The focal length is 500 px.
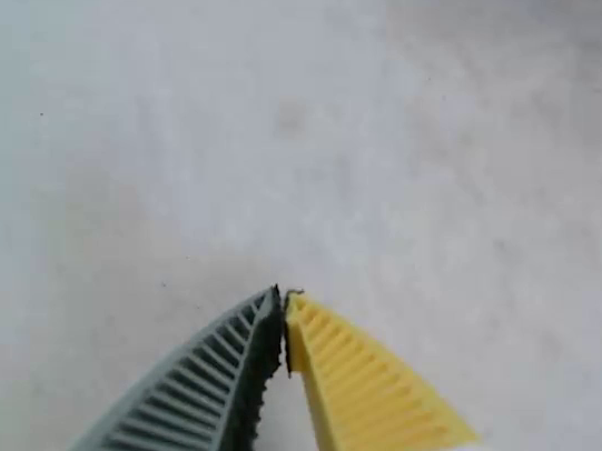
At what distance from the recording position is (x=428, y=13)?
0.175m

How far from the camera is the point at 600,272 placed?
140mm

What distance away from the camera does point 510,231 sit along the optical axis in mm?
149

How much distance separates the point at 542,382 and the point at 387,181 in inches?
2.91

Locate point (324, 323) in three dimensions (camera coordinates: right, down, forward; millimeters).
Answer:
(6, 23, 119)

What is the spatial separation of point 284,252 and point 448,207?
0.055m

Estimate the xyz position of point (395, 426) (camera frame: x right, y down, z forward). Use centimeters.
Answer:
(1.7, 3.6, 9.0)

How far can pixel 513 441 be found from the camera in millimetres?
136

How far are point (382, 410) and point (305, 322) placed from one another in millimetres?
31

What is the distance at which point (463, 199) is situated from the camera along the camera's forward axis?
155 millimetres

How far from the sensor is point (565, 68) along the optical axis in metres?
0.156

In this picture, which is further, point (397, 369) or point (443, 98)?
point (443, 98)

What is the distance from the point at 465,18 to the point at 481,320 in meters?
0.102

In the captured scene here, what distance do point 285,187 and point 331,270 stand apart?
0.112ft

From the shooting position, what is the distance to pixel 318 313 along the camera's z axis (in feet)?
0.400

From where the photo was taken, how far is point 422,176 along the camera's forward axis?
161mm

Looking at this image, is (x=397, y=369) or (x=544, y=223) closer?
(x=397, y=369)

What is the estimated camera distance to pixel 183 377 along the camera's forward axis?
0.324 feet

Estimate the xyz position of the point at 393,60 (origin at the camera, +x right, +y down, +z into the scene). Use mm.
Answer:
(32, -58, 175)

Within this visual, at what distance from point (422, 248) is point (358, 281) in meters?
0.022
